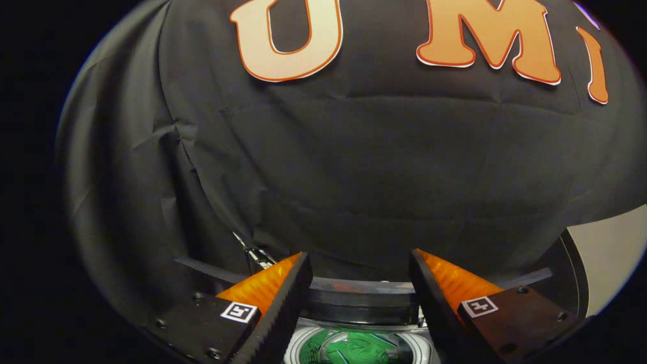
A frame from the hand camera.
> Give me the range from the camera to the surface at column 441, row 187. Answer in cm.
45.7 cm.
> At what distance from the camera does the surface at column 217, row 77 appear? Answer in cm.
45.8 cm.
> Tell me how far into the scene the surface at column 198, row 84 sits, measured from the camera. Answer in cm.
45.3 cm.
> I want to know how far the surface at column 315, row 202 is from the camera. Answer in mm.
636 mm.
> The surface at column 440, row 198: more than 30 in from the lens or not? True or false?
False.
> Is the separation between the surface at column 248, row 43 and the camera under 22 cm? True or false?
False.
